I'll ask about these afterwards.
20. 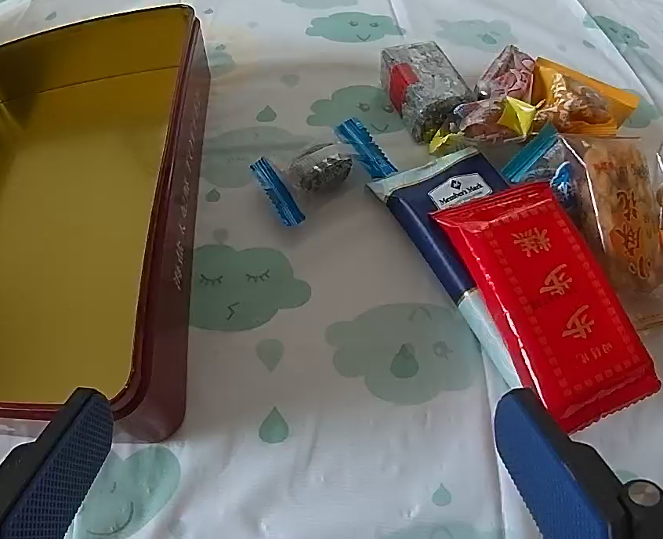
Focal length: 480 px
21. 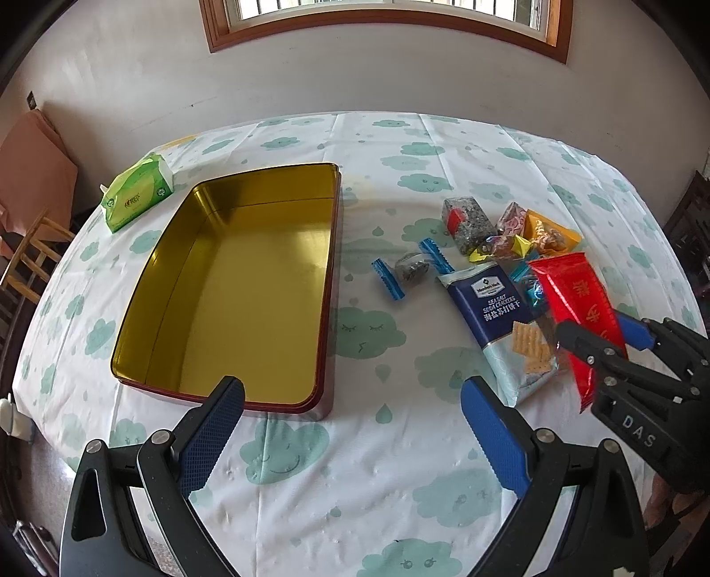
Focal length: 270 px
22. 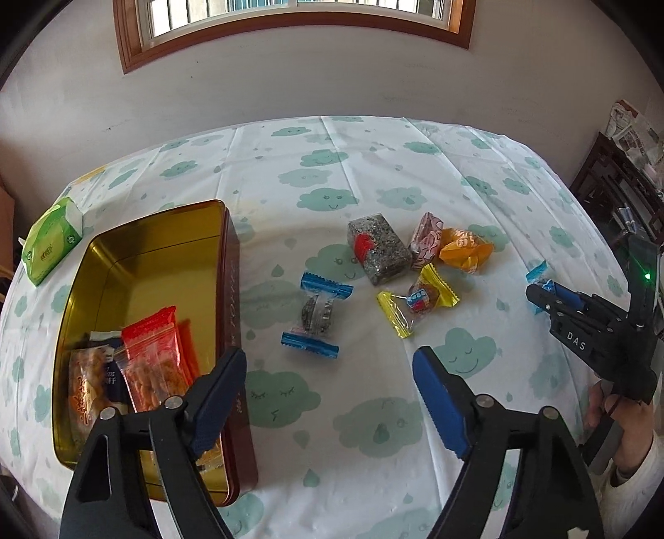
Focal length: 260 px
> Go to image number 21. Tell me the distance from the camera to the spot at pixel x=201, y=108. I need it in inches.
36.8 inches
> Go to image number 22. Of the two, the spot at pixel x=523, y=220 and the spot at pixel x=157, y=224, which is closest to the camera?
the spot at pixel x=157, y=224
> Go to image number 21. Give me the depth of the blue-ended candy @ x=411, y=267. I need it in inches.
8.5 inches
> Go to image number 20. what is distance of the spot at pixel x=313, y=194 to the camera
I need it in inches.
9.3 inches
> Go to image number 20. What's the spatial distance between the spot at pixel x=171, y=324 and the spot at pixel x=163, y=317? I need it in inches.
0.4 inches
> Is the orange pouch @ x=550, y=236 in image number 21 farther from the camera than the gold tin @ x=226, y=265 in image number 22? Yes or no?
yes
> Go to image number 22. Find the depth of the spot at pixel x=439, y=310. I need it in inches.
8.2 inches
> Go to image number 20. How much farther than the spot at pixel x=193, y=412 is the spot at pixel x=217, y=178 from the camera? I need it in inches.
2.4 inches
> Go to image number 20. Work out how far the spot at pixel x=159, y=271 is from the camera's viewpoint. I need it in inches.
6.4 inches
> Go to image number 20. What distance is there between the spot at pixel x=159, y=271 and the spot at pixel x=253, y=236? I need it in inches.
2.6 inches
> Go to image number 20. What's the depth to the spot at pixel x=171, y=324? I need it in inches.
6.8 inches
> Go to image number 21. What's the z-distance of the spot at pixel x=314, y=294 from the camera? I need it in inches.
9.1 inches
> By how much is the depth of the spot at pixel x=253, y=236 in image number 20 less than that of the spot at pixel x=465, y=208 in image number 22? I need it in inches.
2.5 inches
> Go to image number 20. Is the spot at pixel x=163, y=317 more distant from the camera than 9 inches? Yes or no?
no
